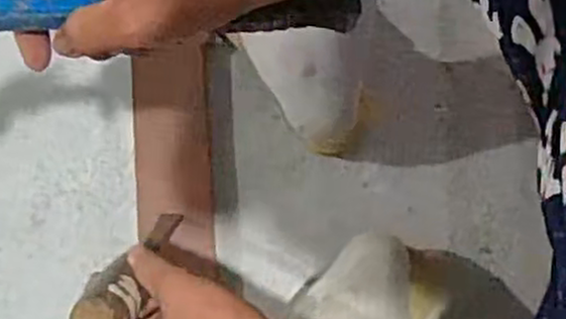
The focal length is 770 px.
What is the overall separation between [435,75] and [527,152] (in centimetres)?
10.3

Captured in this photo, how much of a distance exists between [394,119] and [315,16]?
25.9cm

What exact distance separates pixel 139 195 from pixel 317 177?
15.4 cm

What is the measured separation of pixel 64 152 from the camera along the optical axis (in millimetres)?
681

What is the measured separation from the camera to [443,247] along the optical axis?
0.660 metres

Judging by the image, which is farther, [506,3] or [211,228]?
[211,228]

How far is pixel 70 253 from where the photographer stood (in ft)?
2.200

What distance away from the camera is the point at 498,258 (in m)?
0.654

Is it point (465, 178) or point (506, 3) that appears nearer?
point (506, 3)

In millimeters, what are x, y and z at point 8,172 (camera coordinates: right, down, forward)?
(-241, 11, 681)

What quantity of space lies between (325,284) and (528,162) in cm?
22.2

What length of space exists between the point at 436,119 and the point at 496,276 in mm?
143

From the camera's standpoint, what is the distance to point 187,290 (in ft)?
1.434

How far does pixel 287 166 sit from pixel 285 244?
0.224 ft

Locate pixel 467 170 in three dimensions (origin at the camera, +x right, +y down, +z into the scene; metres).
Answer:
(0.160, 0.009, 0.667)

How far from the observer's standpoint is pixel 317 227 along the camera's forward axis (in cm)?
67.0

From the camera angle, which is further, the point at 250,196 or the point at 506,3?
the point at 250,196

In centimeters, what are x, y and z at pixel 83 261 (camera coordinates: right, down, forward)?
(-17.3, 8.9, 66.9)

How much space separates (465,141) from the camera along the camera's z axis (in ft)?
2.197

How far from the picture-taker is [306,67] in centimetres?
58.7

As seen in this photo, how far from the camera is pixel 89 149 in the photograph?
2.231 feet
